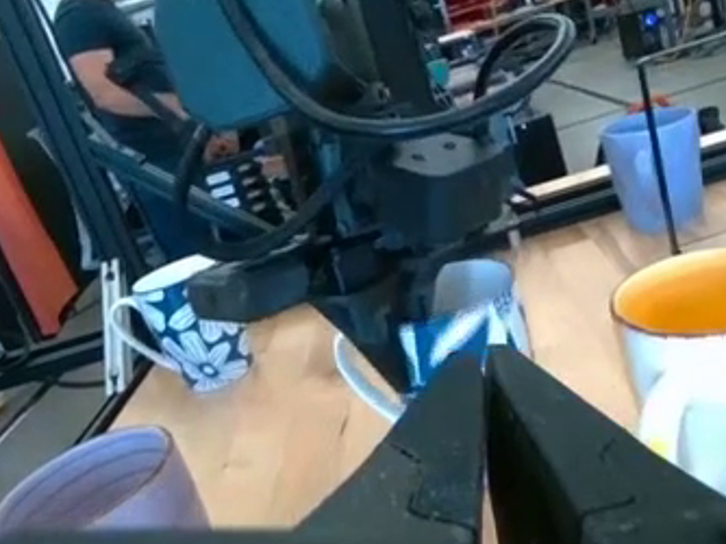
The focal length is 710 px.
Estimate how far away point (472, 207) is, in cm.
30.4
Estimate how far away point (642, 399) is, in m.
0.31
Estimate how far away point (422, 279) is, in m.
0.33
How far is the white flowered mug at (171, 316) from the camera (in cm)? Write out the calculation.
Physical span ≈ 11.5 cm
Edge pixels: (151, 272), (206, 390)
Span in pixels = √((206 - 151)² + (390 - 272)²) = 130 px
Depth = focal length · physical span / span in pixels = 710 · 11.5 / 130 = 62.8 cm
